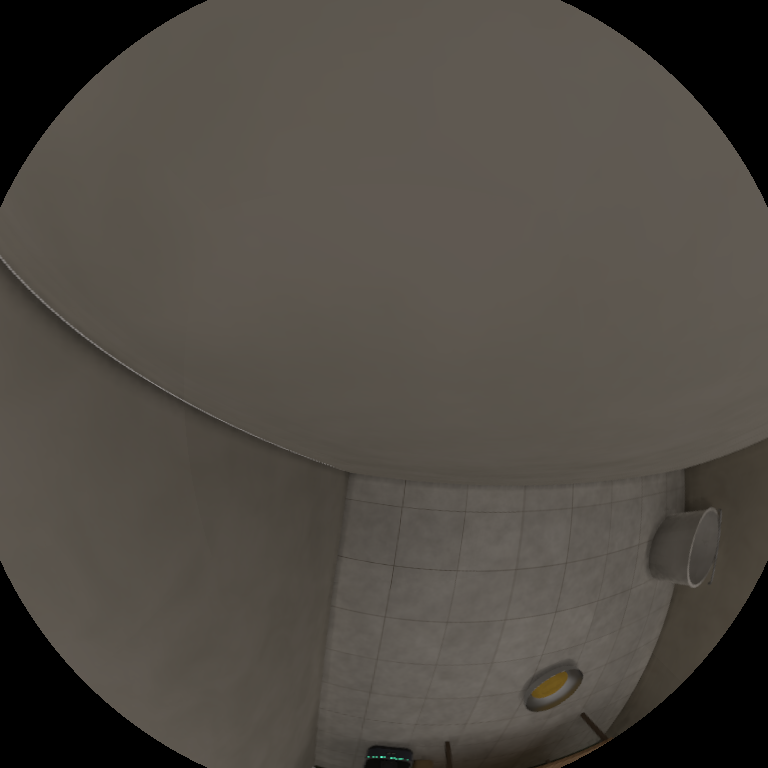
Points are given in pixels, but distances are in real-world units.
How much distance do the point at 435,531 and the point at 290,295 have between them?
2.03m

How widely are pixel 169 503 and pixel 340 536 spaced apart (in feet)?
5.48

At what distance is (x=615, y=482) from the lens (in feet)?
5.16

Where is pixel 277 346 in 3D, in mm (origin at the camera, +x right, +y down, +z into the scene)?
(-82, -29, 182)

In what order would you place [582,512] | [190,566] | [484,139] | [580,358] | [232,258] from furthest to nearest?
[582,512], [190,566], [580,358], [232,258], [484,139]

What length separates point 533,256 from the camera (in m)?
0.08

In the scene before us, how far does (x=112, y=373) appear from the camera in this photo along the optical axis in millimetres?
280

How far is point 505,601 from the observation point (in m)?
1.36

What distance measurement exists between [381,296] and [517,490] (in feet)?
7.08

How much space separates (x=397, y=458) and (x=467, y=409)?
1.544ft

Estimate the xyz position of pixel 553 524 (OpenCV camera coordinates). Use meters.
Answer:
(1.413, 1.172, 1.567)

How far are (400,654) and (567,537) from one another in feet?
5.65

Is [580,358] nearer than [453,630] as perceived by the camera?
Yes

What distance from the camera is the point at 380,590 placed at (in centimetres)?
154.9

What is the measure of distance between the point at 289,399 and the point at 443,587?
205.6cm

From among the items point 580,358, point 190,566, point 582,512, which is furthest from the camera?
point 582,512

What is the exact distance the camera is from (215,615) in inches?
17.19

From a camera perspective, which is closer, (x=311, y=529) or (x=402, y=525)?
(x=311, y=529)

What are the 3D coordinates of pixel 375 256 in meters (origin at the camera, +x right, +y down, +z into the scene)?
(-0.004, -0.054, 0.098)

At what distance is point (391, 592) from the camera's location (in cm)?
153.4

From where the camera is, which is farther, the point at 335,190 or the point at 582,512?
the point at 582,512

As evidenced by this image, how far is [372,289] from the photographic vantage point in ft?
0.39

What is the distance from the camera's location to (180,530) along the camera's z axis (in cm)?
41.9
